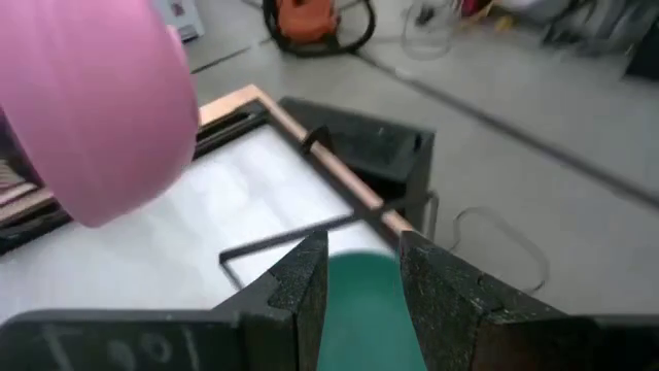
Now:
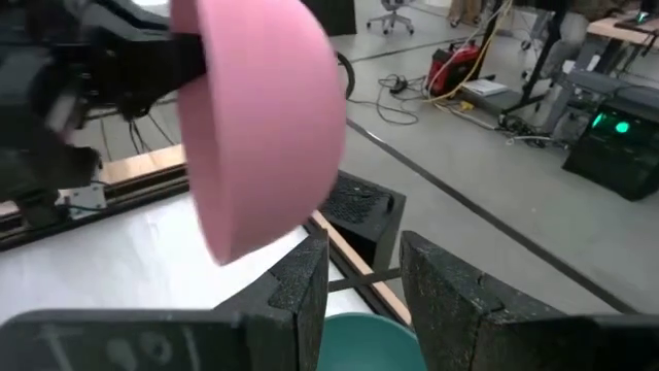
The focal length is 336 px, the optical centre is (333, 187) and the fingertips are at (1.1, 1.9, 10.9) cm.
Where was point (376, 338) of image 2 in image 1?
[385, 275]
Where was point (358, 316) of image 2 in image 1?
[367, 254]
